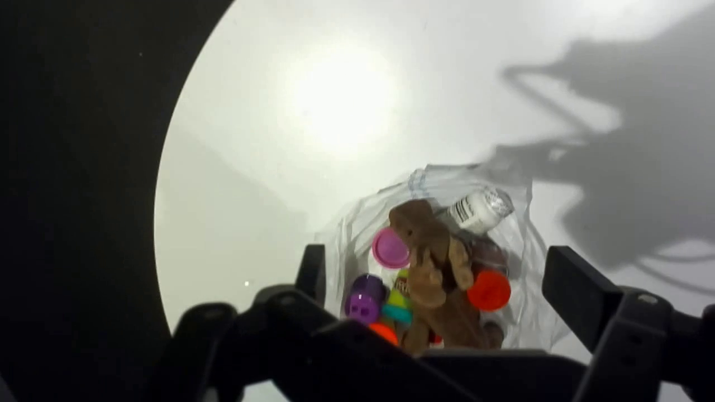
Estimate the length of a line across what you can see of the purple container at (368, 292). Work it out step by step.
True size ≈ 4.3 cm
Opposite edges: (349, 292), (382, 303)
Size in the image = √((382 - 349)² + (303 - 292)²) = 35 px
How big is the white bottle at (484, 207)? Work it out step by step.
True size ≈ 6.1 cm
Opposite edges: (459, 226), (505, 192)
Size in the image = √((505 - 459)² + (226 - 192)²) = 57 px
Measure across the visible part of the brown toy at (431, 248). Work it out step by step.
True size ≈ 11.0 cm
Opposite edges: (418, 200), (446, 299)
Size in the image = √((446 - 418)² + (299 - 200)²) = 103 px
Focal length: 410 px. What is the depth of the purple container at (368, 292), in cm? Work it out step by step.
Distance from the camera = focal length × true size / size in the image = 410 × 4.3 / 35 = 50.4 cm
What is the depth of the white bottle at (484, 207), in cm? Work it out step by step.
Distance from the camera = focal length × true size / size in the image = 410 × 6.1 / 57 = 43.9 cm
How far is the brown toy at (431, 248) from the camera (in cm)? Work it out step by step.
Distance from the camera = focal length × true size / size in the image = 410 × 11.0 / 103 = 43.8 cm
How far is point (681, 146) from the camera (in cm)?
45.0
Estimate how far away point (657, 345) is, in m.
0.09
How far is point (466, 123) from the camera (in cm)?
48.6
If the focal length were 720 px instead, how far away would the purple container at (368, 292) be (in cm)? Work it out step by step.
Distance from the camera = focal length × true size / size in the image = 720 × 4.3 / 35 = 88.5 cm
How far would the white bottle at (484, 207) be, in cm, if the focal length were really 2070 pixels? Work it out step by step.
Distance from the camera = focal length × true size / size in the image = 2070 × 6.1 / 57 = 221.5 cm
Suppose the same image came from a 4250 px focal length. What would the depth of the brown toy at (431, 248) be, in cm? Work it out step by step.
Distance from the camera = focal length × true size / size in the image = 4250 × 11.0 / 103 = 453.9 cm
